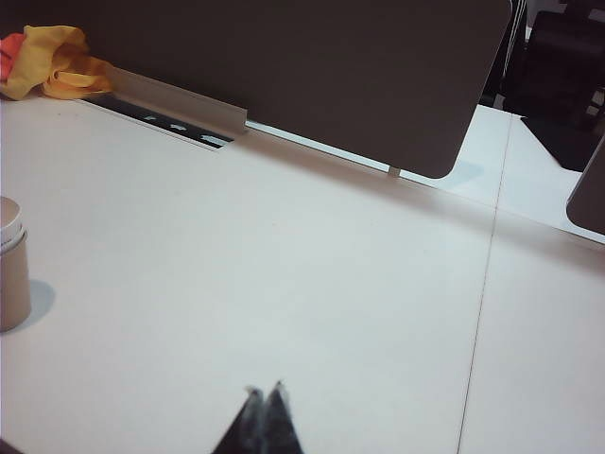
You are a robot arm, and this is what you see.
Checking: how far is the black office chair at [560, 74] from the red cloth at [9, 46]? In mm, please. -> About 2788 millimeters
